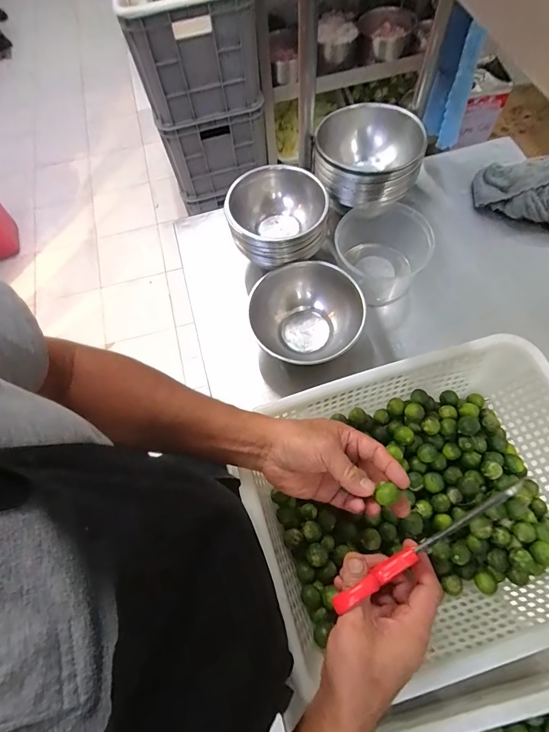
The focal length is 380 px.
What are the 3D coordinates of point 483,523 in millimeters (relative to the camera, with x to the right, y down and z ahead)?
(243, 183, 440)

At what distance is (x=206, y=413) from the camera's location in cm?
38.8

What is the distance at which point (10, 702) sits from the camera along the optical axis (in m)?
0.145

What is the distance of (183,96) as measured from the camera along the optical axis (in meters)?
1.176

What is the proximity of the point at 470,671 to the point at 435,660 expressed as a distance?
0.097ft

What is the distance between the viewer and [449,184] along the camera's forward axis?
788 mm

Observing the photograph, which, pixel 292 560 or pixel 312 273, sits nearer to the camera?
pixel 292 560

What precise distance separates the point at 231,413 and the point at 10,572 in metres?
0.242

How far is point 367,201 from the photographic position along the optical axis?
24.22 inches

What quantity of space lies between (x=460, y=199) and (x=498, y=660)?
70.8 centimetres

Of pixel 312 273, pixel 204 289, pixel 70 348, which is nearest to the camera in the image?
pixel 70 348

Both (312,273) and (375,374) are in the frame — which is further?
(312,273)

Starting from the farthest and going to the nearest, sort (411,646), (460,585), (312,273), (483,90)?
(483,90), (312,273), (460,585), (411,646)

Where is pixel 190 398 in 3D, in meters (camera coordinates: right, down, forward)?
(-0.087, 0.033, 0.388)

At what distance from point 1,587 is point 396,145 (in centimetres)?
71.1

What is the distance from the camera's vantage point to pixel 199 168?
1.460m

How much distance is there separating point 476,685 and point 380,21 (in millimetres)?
1818

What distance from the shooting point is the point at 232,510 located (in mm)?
373

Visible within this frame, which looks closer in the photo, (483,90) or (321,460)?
(321,460)

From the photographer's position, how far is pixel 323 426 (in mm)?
394

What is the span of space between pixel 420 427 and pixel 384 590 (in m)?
0.213

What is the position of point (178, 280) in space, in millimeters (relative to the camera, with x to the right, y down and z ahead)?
(-468, -419, 1845)

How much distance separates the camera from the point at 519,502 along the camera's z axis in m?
0.455
